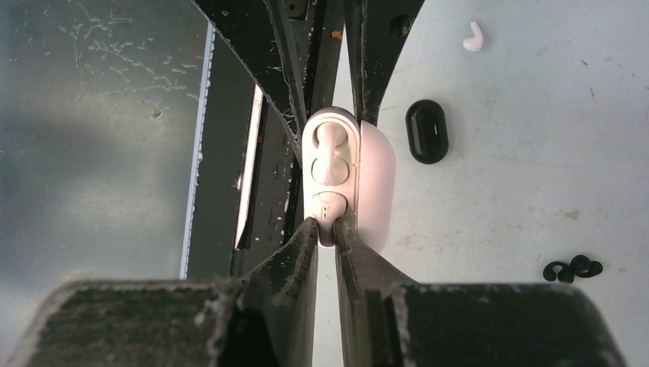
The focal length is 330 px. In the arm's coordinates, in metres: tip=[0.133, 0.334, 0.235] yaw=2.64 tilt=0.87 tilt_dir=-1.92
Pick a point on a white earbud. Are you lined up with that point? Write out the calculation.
White earbud: pixel (474, 42)
Spot straight below the gripper: (325, 223)
Error right in the image ≈ 0.114 m
Error up in the image ≈ 0.155 m
Image right, in the arm's axes = (cos(yaw), sin(yaw)) = (cos(2.64), sin(2.64)) = (-0.877, 0.481)
Image up, in the arm's axes = (-sin(yaw), cos(yaw)) = (-0.481, -0.877)
Move = error right · image right + error up · image up = 0.114 · (-0.877, 0.481) + 0.155 · (-0.481, -0.877) = (-0.175, -0.081) m
New position = tip + move = (0.133, 0.334) + (-0.175, -0.081) = (-0.042, 0.253) m
Length of the move = √((-0.175)² + (-0.081)²) = 0.193 m
Lined up (within 0.02 m)? 0.193 ≥ 0.02, so no
